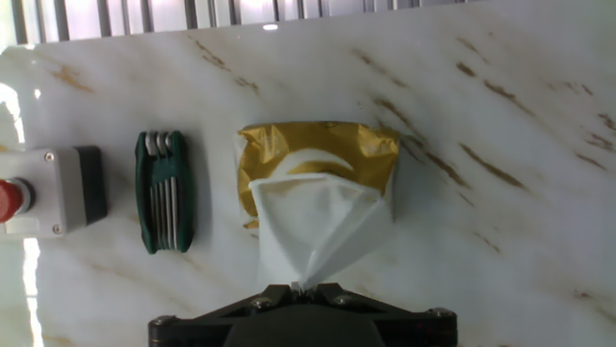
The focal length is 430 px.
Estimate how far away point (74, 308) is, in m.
0.420
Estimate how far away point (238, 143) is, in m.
0.370
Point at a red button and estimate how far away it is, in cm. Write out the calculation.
Location: (12, 199)
Endpoints: (11, 184), (11, 217)
Size in pixels = 217 - 184 = 33 px
Real size ~ 2.4 cm
Distance from the camera = focal length * real size / size in pixels = 430 * 2.4 / 33 = 31.3 cm
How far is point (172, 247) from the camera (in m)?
0.391
